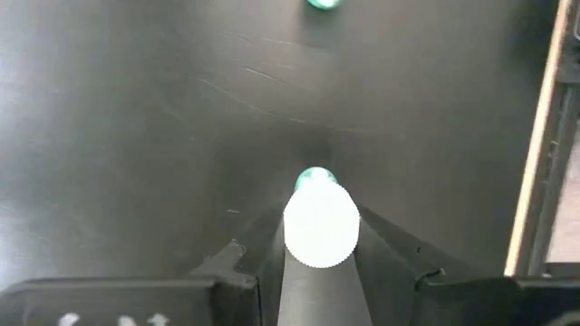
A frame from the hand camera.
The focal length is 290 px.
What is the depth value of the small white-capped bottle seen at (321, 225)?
88 millimeters
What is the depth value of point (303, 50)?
164 millimeters
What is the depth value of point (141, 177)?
174 millimeters
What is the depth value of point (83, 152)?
172 millimeters
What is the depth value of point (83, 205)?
177 millimeters
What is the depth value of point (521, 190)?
177 millimeters
